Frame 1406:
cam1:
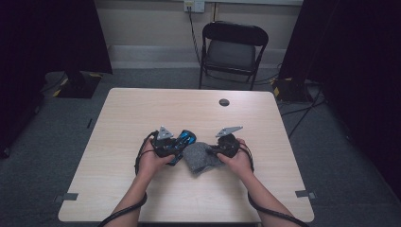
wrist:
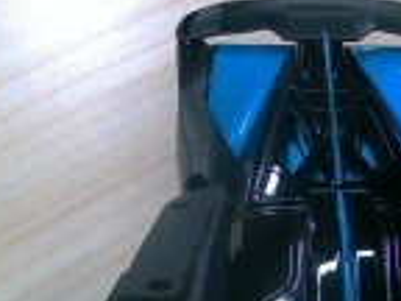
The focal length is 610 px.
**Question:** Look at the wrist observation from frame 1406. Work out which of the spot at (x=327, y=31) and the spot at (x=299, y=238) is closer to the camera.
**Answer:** spot at (x=299, y=238)

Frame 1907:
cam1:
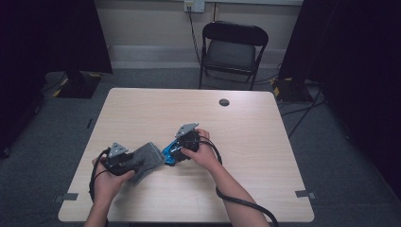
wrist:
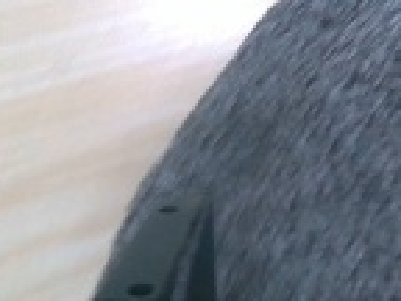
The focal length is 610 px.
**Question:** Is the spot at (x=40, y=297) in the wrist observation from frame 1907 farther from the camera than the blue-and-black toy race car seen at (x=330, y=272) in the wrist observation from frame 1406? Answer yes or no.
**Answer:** yes

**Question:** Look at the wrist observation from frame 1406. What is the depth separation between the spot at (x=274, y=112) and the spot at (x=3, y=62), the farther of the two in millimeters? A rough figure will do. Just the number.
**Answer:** 73

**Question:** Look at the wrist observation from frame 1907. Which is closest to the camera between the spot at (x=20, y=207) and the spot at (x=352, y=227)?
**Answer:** spot at (x=352, y=227)

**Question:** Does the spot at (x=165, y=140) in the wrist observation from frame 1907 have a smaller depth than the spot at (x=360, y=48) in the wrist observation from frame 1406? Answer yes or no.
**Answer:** no

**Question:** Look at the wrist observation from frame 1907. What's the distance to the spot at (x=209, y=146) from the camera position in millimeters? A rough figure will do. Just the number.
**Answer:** 141

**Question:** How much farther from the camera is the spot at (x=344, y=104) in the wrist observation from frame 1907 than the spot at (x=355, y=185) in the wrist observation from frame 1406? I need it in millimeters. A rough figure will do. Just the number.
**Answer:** 39

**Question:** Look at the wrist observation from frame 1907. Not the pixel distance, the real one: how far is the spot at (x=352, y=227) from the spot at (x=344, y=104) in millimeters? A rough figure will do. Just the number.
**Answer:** 30

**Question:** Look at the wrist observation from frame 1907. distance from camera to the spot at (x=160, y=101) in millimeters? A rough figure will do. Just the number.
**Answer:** 186

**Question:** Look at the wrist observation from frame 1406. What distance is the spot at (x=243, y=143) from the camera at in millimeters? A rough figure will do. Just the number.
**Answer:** 112

